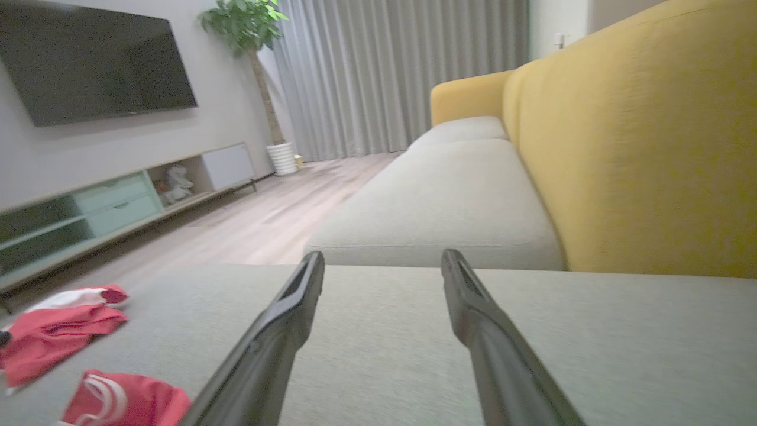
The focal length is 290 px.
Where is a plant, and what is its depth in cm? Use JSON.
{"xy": [243, 19], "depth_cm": 291.7}
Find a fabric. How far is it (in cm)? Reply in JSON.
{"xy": [469, 209], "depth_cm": 63.8}
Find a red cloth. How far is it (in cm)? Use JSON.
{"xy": [119, 400], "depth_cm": 19.0}
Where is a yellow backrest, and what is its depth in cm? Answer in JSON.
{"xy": [634, 117], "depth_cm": 35.9}
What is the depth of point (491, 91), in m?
2.42
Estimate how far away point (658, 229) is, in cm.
39.0
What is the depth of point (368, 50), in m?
3.43
